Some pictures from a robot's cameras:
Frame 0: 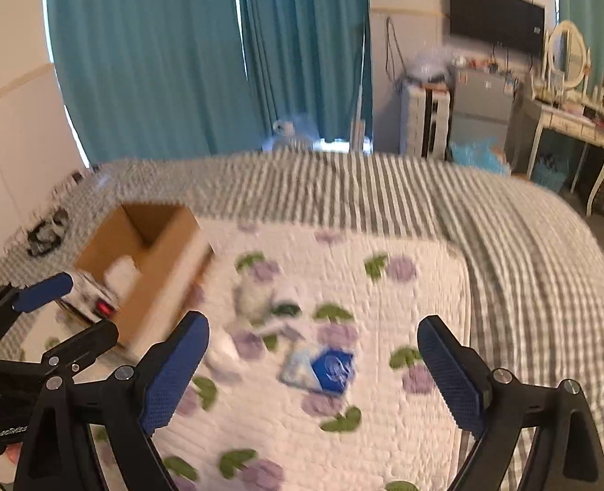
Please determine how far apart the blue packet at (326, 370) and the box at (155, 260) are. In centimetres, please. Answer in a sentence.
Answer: Going straight from the blue packet at (326, 370) to the box at (155, 260) covers 24.2 centimeters.
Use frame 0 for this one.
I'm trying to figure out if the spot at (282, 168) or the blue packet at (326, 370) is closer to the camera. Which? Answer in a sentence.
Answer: Out of the spot at (282, 168) and the blue packet at (326, 370), closest to the camera is the blue packet at (326, 370).
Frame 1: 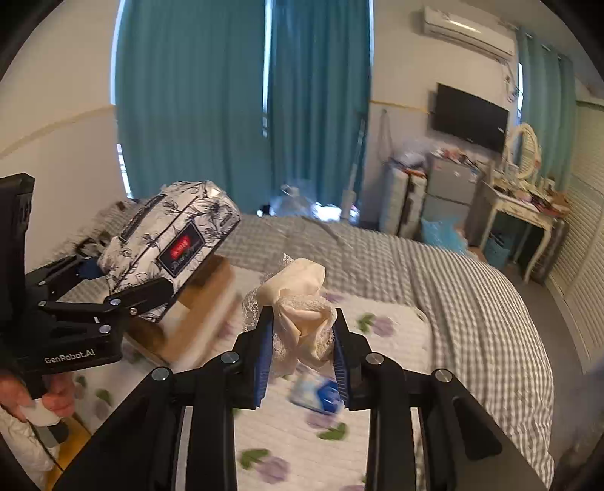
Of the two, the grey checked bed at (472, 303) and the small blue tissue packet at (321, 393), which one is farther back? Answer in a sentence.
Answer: Looking at the grey checked bed at (472, 303) and the small blue tissue packet at (321, 393), the one further back is the grey checked bed.
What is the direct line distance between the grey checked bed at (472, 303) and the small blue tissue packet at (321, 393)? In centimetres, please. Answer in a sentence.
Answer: The Euclidean distance from the grey checked bed at (472, 303) to the small blue tissue packet at (321, 393) measures 39.6 centimeters.
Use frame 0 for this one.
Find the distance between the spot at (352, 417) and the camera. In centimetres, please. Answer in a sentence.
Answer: The depth at the spot at (352, 417) is 26.4 centimeters.
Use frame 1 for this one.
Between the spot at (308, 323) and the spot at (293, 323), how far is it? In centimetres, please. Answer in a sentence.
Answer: Measured in 3D, the distance from the spot at (293, 323) to the spot at (308, 323) is 0.7 centimeters.
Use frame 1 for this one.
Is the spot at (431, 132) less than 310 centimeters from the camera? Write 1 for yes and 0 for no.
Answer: 1
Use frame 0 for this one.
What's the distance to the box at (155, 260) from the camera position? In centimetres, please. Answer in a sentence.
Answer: The photo places the box at (155, 260) at a depth of 31.6 centimeters.
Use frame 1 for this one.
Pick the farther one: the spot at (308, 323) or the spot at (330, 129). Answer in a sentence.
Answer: Of the spot at (308, 323) and the spot at (330, 129), the camera is farther from the spot at (330, 129).
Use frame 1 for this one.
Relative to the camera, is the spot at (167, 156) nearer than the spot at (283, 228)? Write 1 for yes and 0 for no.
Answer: 0
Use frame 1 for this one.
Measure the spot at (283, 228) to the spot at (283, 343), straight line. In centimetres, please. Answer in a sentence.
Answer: Measured in 3D, the distance from the spot at (283, 228) to the spot at (283, 343) is 56.8 centimeters.
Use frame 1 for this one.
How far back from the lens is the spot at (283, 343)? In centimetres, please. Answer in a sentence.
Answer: In camera coordinates, the spot at (283, 343) has a depth of 10.6 centimeters.
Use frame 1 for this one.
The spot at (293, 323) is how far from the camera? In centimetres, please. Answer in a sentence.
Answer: Seen from the camera, the spot at (293, 323) lies at a depth of 10.6 centimeters.
